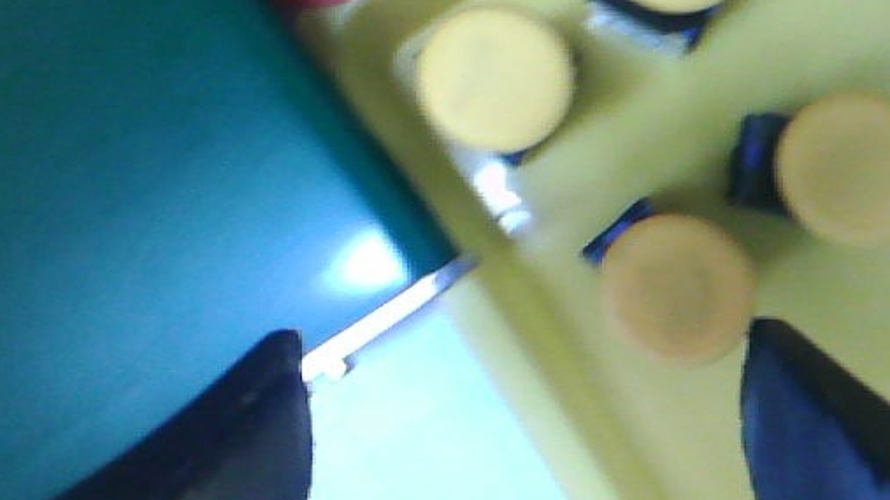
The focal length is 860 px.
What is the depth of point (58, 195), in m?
0.22
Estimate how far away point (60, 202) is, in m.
0.22
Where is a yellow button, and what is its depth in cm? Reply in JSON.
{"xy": [676, 276], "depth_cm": 21.3}
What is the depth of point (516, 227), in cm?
27.6
